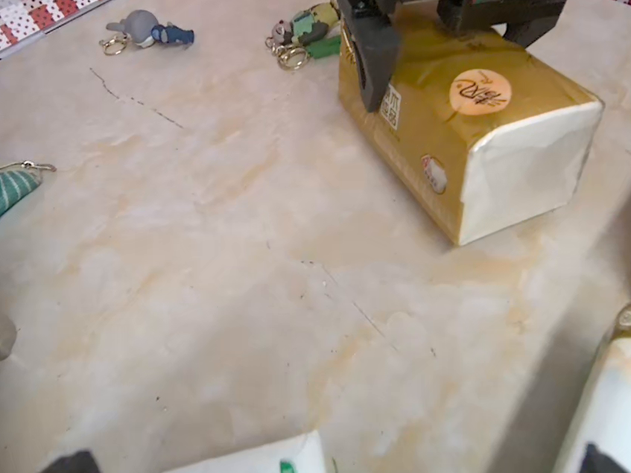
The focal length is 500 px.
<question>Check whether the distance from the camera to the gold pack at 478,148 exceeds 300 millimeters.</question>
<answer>No</answer>
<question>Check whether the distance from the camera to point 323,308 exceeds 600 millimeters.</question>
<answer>No</answer>
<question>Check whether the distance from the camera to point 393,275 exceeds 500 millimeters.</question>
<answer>No</answer>
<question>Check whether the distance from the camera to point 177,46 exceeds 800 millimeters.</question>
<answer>No</answer>
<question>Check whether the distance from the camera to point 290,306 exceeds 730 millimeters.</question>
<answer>No</answer>
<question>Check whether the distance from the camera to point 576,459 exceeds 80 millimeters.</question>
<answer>Yes</answer>
